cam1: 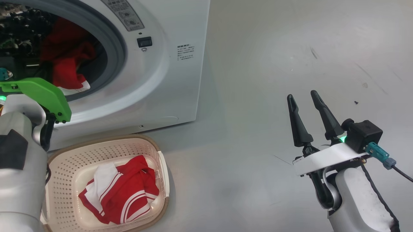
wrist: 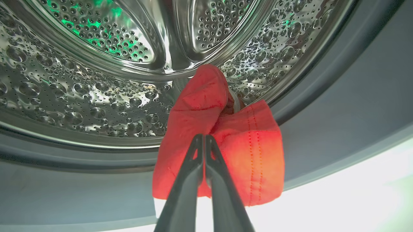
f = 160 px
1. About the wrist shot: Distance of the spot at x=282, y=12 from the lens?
about 295 mm
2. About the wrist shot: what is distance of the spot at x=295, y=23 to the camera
about 284 mm
